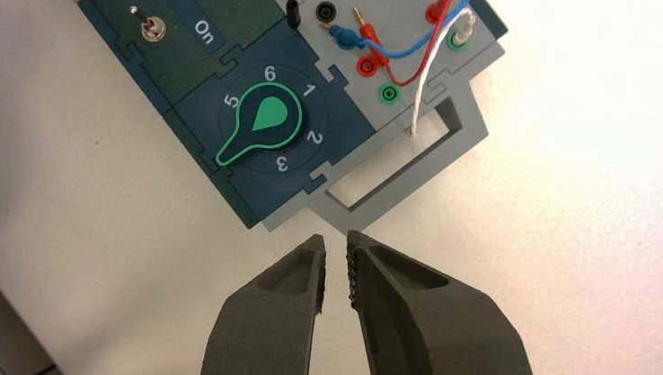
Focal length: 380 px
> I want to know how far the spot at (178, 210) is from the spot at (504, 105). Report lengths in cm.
~30.9 centimeters
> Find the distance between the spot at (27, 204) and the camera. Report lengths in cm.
Approximately 34.8 centimeters.
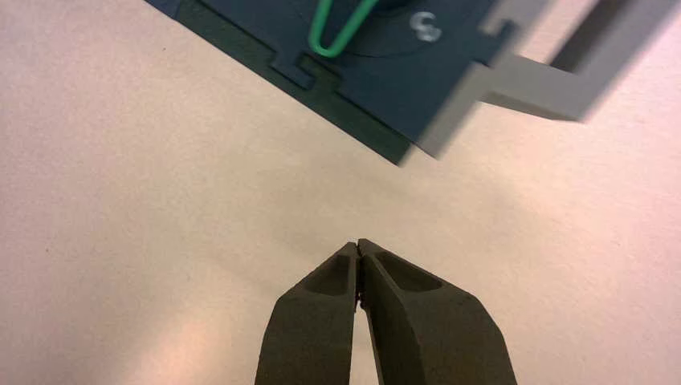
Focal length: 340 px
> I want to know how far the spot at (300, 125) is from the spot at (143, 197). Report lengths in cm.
~12.0 centimeters
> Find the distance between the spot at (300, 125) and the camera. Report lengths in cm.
Approximately 21.7 centimeters.
